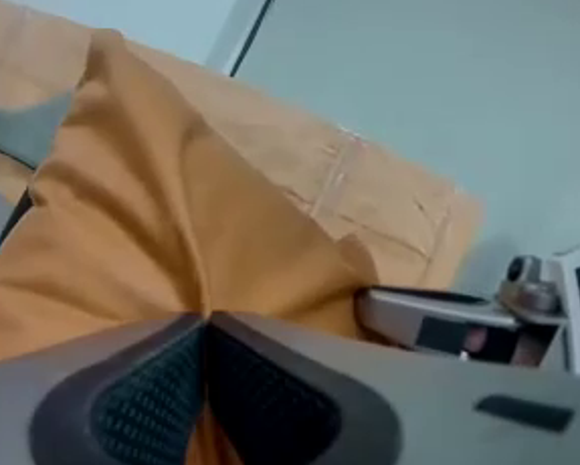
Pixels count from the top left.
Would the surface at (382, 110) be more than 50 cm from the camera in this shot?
yes

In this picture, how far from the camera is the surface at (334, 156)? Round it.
~76 cm

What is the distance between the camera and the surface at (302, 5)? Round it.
~94 cm

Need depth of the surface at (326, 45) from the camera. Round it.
~96 cm

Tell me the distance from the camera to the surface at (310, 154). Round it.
~76 cm

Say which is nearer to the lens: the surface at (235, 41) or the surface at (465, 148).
the surface at (235, 41)

